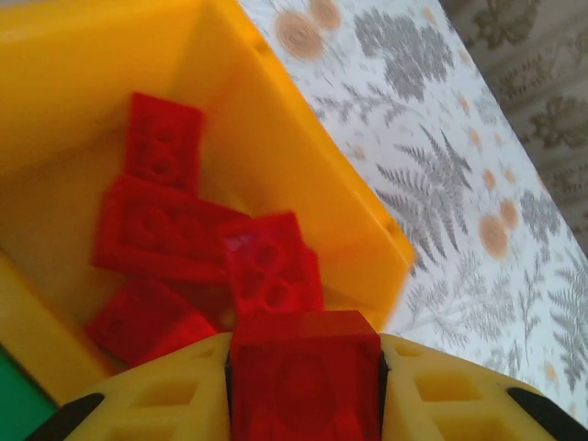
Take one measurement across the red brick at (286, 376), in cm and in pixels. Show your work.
True size ~ 3.0 cm
Opposite edges: (231, 376), (380, 376)
Apparent size = 380 - 231 = 149 px
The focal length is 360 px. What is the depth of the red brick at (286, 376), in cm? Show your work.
Distance = focal length * true size / apparent size = 360 * 3.0 / 149 = 7.2 cm
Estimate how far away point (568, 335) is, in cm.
34.6
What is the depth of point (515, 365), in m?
0.294
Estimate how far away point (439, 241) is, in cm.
28.2
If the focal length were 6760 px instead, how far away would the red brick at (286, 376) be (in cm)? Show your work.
Distance = focal length * true size / apparent size = 6760 * 3.0 / 149 = 136.1 cm
